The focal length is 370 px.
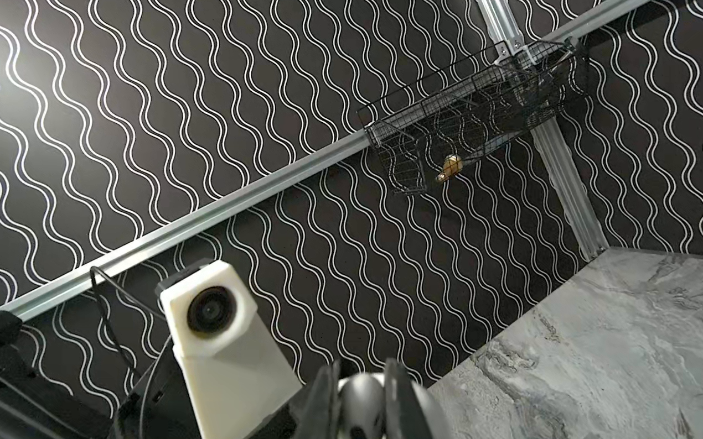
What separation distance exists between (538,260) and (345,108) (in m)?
0.491

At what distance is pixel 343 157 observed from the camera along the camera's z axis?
618mm

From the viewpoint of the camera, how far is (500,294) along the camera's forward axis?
73.7 centimetres

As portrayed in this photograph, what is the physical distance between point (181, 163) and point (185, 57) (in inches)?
6.16

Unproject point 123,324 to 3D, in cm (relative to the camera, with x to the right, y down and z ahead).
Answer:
(-32.5, 13.6, 55.8)

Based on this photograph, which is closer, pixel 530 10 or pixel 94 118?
pixel 94 118

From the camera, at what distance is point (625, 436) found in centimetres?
40.1

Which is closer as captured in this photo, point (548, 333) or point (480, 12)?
point (548, 333)

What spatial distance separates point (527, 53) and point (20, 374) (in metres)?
0.807

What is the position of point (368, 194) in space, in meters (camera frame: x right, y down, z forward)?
(0.031, -0.045, 0.657)

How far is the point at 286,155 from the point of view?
0.616 meters

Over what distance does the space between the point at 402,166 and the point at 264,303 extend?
32.2cm

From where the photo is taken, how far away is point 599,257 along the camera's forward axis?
0.707 m

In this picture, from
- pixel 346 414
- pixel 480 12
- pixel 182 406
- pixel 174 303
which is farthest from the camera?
pixel 480 12

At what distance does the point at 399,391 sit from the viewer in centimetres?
8.5

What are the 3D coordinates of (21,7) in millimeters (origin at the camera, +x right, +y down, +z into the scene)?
(-462, -280, 503)

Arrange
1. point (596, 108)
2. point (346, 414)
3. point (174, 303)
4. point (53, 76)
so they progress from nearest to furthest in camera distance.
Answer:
point (346, 414) < point (174, 303) < point (53, 76) < point (596, 108)

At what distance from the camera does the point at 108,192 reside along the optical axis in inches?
21.49

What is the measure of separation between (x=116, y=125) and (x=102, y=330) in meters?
0.276

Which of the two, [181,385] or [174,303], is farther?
[181,385]

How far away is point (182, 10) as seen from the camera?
560 mm

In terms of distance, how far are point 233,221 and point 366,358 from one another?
1.018 ft

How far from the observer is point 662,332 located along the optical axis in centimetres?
48.8
